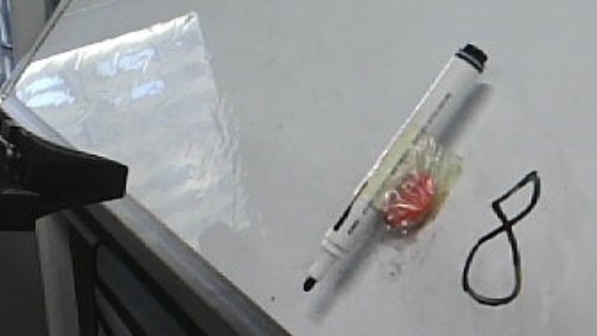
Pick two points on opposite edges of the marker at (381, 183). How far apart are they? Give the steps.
Physical span ≈ 14.6 cm
Edges: (304, 290), (478, 50)
Span in the image = √((478 - 304)² + (290 - 50)²) = 296 px
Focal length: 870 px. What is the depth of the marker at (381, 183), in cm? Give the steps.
Distance = focal length × physical span / span in the image = 870 × 14.6 / 296 = 42.9 cm
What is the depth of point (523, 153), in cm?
38.2
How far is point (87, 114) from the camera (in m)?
0.76
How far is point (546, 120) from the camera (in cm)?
38.1
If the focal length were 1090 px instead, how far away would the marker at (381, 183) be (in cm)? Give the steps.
Distance = focal length × physical span / span in the image = 1090 × 14.6 / 296 = 53.8 cm
